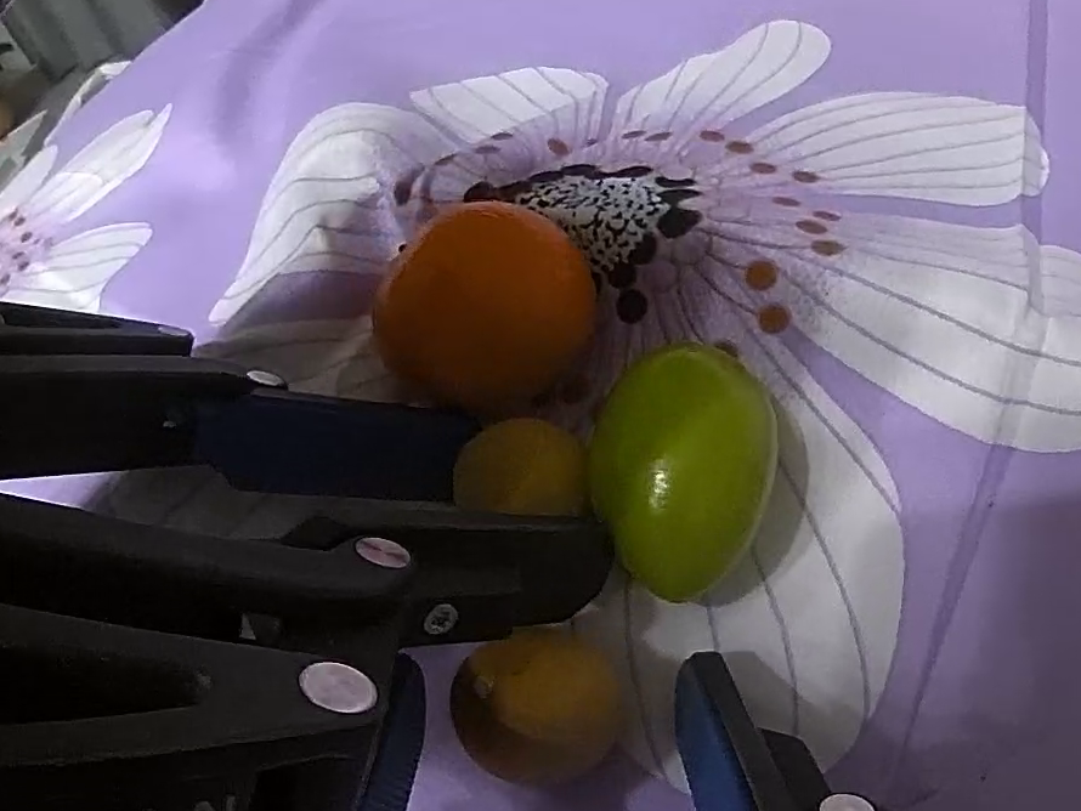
Range to the green fruit seen at column 683, row 443 (millimeters)? A rough figure will do. Write numbers in words. One hundred twenty millimetres.
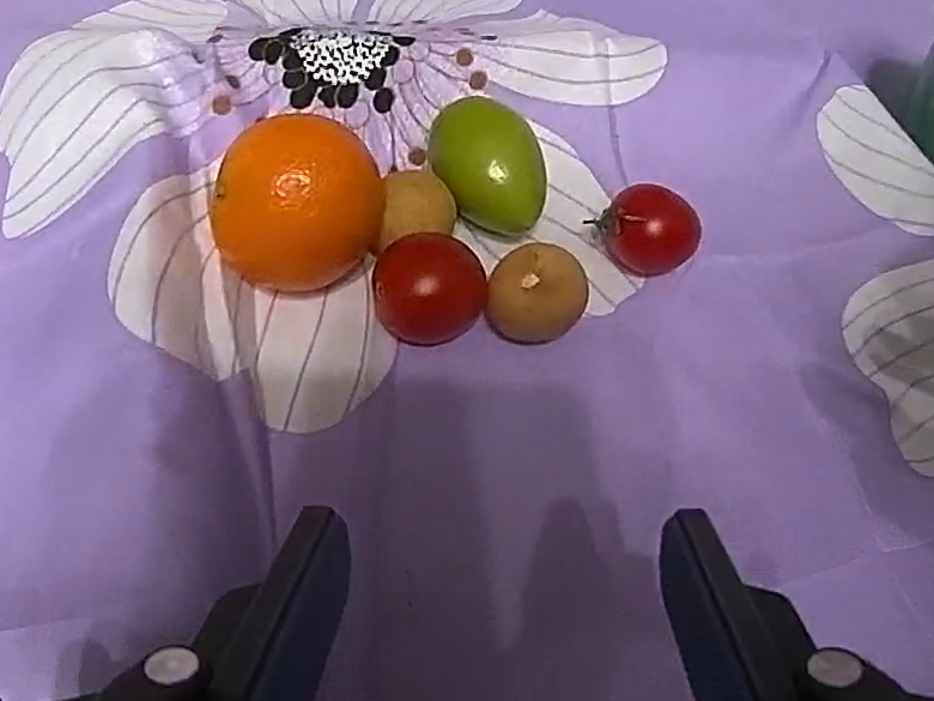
Range to the green fruit seen at column 484, row 149 (millimeters)? A rough figure will do. Write numbers in words. Two hundred six millimetres.
